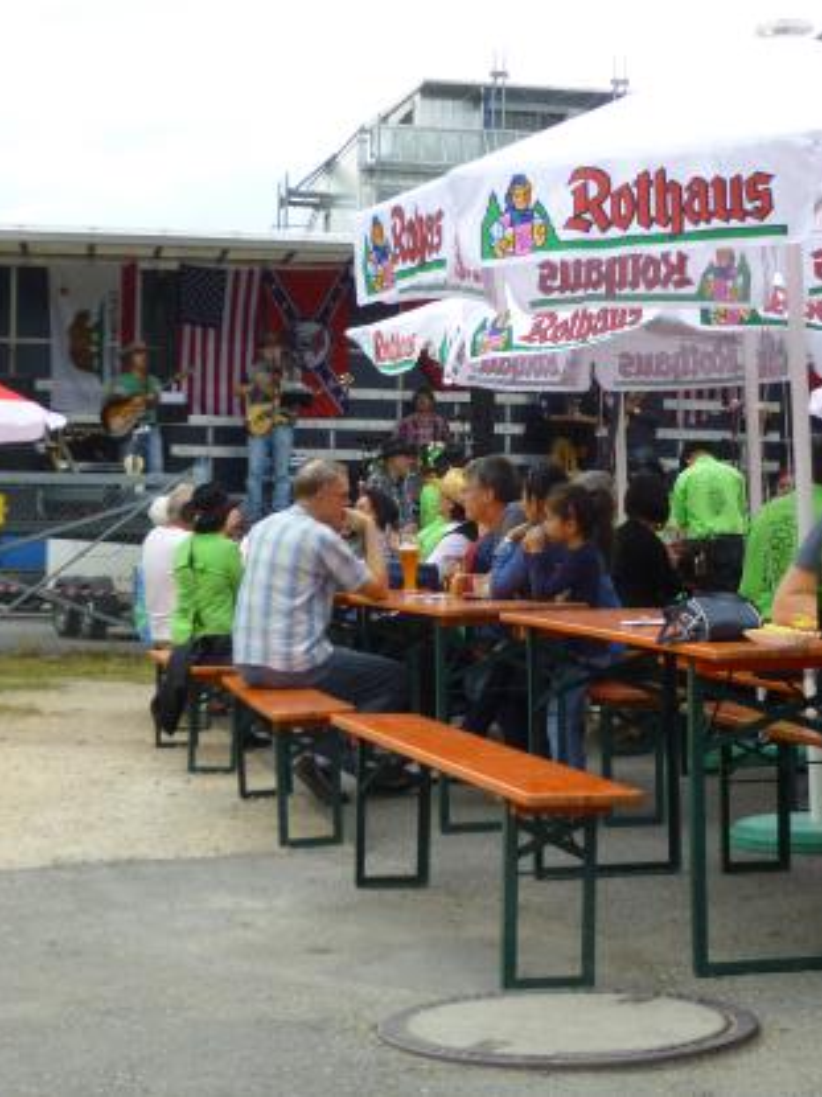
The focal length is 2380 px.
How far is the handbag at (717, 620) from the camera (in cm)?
560.0
